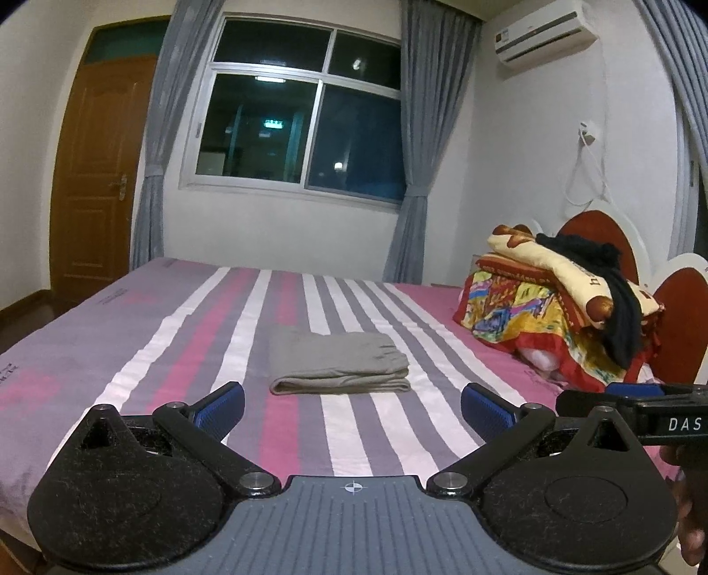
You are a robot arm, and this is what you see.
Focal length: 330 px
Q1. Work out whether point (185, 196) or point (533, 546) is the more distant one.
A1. point (185, 196)

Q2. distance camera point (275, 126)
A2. approx. 1.89 m

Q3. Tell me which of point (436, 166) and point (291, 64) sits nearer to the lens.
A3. point (291, 64)

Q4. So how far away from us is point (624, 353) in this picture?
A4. approx. 0.68 m

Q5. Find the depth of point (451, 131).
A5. approx. 2.13 m

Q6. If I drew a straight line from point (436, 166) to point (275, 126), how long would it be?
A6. approx. 1.16 m

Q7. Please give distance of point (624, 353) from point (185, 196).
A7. approx. 2.28 m

